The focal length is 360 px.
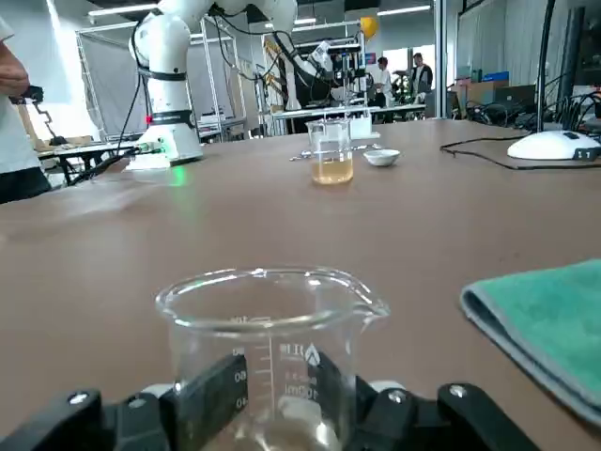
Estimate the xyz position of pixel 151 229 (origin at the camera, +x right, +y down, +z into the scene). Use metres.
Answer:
(-0.192, 0.003, 0.463)

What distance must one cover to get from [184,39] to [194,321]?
1064 millimetres

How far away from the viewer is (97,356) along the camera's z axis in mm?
219

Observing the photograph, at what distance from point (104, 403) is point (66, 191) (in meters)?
0.81

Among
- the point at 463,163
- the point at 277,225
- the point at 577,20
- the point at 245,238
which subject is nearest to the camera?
the point at 245,238

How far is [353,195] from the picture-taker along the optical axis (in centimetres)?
52.0

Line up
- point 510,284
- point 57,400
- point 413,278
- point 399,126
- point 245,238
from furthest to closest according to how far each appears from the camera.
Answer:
point 399,126 → point 245,238 → point 413,278 → point 510,284 → point 57,400

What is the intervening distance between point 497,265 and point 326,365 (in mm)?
208

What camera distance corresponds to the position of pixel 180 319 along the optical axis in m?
0.14

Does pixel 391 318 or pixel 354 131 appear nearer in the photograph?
pixel 391 318

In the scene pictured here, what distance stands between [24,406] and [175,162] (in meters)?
0.96

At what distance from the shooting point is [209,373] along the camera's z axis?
121mm

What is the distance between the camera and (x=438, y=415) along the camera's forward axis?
0.357 ft

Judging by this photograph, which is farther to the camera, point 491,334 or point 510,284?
point 510,284

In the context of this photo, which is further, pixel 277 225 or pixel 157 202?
pixel 157 202

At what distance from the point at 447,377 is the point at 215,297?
0.407ft

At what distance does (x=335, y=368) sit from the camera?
0.12m

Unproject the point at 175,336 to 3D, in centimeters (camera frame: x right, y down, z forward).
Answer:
(-4.6, 4.0, 13.2)

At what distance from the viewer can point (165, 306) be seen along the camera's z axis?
0.17m

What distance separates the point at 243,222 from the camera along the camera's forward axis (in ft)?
1.49

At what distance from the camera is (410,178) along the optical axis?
593 millimetres

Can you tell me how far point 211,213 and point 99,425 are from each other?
0.41 m

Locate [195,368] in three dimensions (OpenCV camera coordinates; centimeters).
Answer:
(-3.6, 4.8, 12.2)
